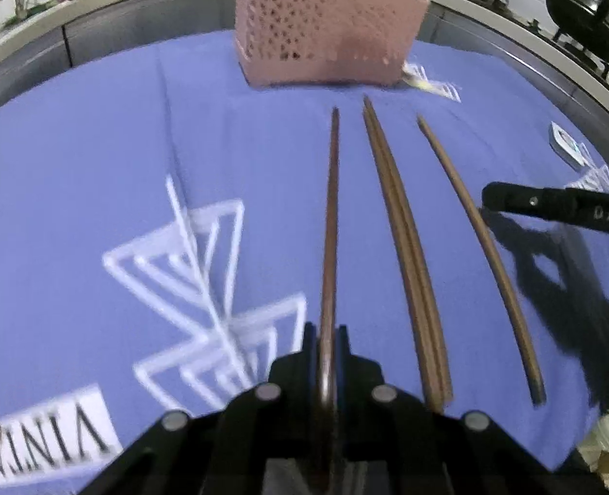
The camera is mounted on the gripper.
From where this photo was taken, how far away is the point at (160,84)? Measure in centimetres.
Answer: 22.5 cm.
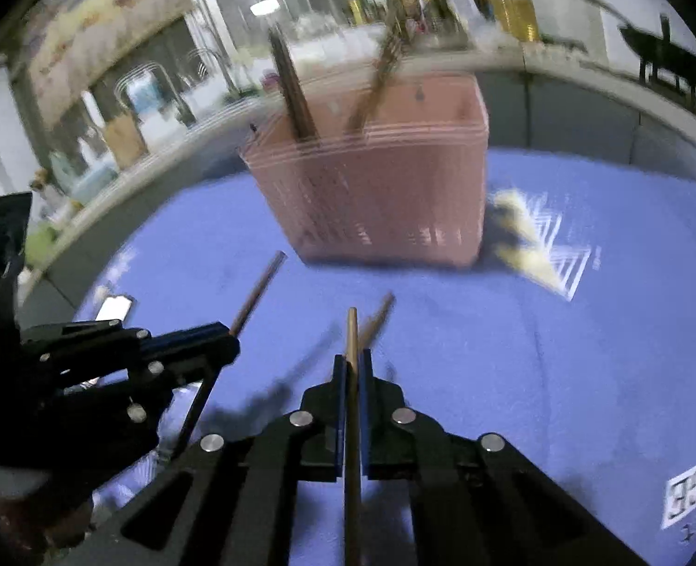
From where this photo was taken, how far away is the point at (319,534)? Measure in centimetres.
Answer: 10.9 cm.
